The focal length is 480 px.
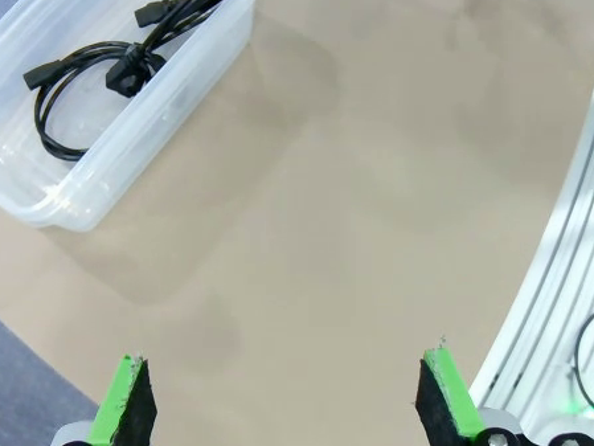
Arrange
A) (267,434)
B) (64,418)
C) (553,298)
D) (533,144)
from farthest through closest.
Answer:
(64,418) → (553,298) → (533,144) → (267,434)

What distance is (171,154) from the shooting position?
47.6cm

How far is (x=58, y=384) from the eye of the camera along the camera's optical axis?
124.8cm

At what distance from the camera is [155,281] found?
0.438 metres

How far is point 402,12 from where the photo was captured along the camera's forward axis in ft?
1.757

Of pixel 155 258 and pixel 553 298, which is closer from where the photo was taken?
pixel 155 258

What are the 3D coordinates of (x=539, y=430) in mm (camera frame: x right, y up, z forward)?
(316, -266, 527)

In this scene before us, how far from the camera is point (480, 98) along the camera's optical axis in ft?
1.647

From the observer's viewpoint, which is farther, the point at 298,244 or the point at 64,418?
the point at 64,418

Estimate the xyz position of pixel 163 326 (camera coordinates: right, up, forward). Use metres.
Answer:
(-0.124, -0.095, 0.426)

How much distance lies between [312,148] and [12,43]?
13.30 inches

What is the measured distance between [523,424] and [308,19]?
569 millimetres

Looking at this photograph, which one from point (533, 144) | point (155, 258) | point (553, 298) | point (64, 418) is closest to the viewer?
point (155, 258)

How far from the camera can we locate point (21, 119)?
46.9 centimetres

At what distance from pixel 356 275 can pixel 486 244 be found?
0.449 feet

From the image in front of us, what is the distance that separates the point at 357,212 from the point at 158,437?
0.284m

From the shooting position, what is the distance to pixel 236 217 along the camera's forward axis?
1.500 ft

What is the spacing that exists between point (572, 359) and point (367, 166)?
1.298ft

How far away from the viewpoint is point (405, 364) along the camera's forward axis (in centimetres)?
41.9

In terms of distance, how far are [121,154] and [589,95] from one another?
540 millimetres

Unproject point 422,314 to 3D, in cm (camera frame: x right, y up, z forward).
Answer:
(11.8, -8.5, 43.2)

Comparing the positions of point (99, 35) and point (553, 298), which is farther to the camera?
point (553, 298)

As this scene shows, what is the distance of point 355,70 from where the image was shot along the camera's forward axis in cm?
50.8
